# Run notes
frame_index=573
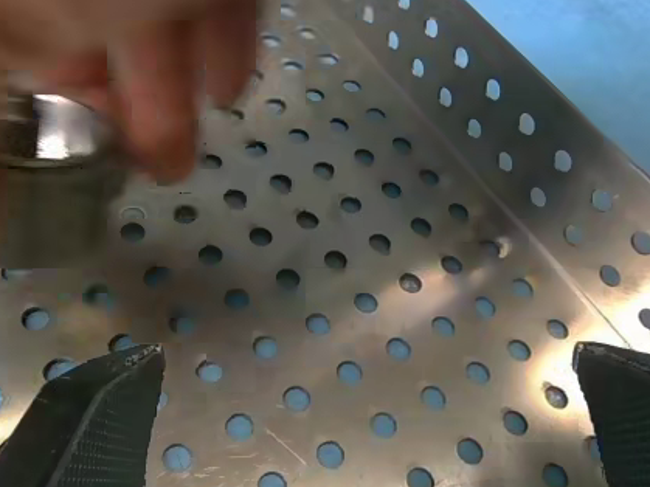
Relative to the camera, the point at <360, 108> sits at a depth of 208 millimeters.
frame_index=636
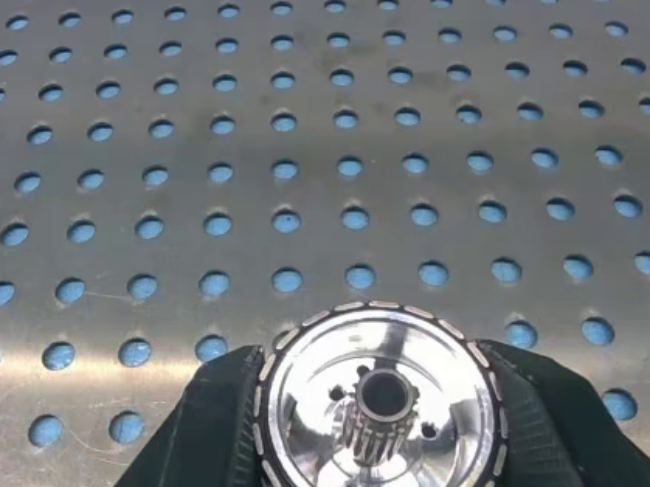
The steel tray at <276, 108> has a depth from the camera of 171 millimeters.
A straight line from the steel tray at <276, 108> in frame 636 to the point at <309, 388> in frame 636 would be 101 millimeters long.
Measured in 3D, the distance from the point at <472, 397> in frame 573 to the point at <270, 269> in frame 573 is 61 millimeters.
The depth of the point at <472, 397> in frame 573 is 149 millimeters.
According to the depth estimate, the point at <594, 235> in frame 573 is 171 millimeters from the camera.
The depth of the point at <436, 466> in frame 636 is 84 millimeters.
